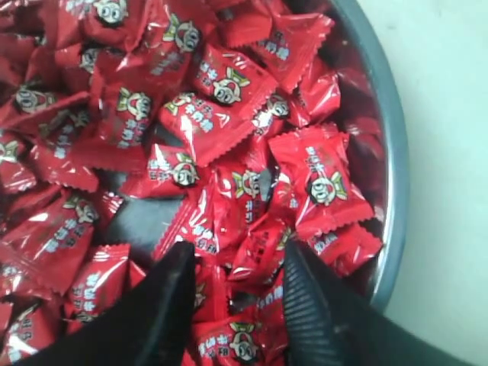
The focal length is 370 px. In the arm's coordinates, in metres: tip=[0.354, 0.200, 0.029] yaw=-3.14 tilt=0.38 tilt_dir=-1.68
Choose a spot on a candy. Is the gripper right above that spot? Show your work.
Candy: pixel (259, 255)
Where the gripper would land: (237, 250)
Error right in the picture ≈ 0.009 m
Error up in the picture ≈ -0.002 m
Picture right, in the arm's axes = (cos(yaw), sin(yaw)) = (cos(-3.14), sin(-3.14)) = (-1.000, -0.002)
Picture up, in the arm's axes = (-sin(yaw), cos(yaw)) = (0.002, -1.000)
Move = error right × picture right + error up × picture up = 0.009 × (-1.000, -0.002) + (-0.002) × (0.002, -1.000) = (-0.009, 0.002) m
Target = tip + move = (0.354, 0.200) + (-0.009, 0.002) = (0.345, 0.202) m
Distance to move = √((-0.009)² + 0.002²) = 0.009 m
Lined up (within 0.02 m)? 0.009 < 0.02, so yes
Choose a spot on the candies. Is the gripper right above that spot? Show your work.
Candies: pixel (222, 91)
Where the gripper would land: (237, 250)
Error right in the picture ≈ -0.008 m
Error up in the picture ≈ 0.062 m
Picture right, in the arm's axes = (cos(yaw), sin(yaw)) = (cos(-3.14), sin(-3.14)) = (-1.000, -0.002)
Picture up, in the arm's axes = (-sin(yaw), cos(yaw)) = (0.002, -1.000)
Move = error right × picture right + error up × picture up = -0.008 × (-1.000, -0.002) + 0.062 × (0.002, -1.000) = (0.008, -0.062) m
Target = tip + move = (0.354, 0.200) + (0.008, -0.062) = (0.362, 0.138) m
Distance to move = √(0.008² + (-0.062)²) = 0.063 m
Lined up (within 0.02 m)? 0.063 ≥ 0.02, so no
